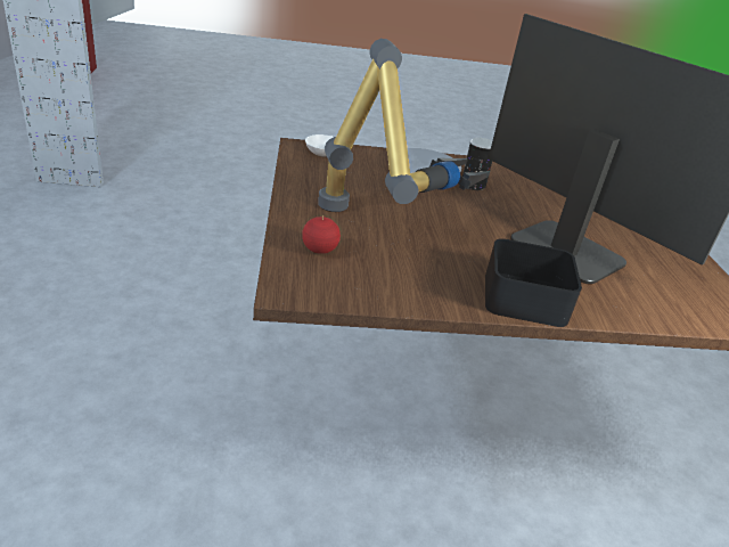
The estimated distance from the monitor at <615, 143> to the bin at <531, 295> is 0.37 metres.
Depth comparison of the can at <478, 160> and the bin at <531, 295>: the farther is the can.
From the lens, the monitor at <615, 143> is about 1.23 metres away.
The estimated depth of point <133, 337> from the camera is 2.02 metres.
Along the depth axis, point <669, 442> lies beyond point <338, 206> by 0.50 metres.
